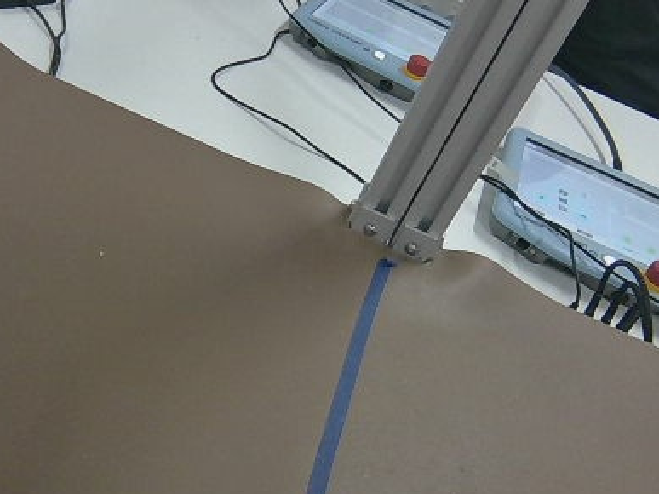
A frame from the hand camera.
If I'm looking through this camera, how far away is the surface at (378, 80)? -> Around 99.5cm.
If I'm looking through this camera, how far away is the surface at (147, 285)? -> Around 47.8cm.
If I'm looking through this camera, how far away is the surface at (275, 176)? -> Around 60.3cm.
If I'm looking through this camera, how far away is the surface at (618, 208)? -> Around 92.6cm.
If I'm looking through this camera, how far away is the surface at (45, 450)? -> Around 37.4cm.
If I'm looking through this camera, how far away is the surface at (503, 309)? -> Around 58.3cm.
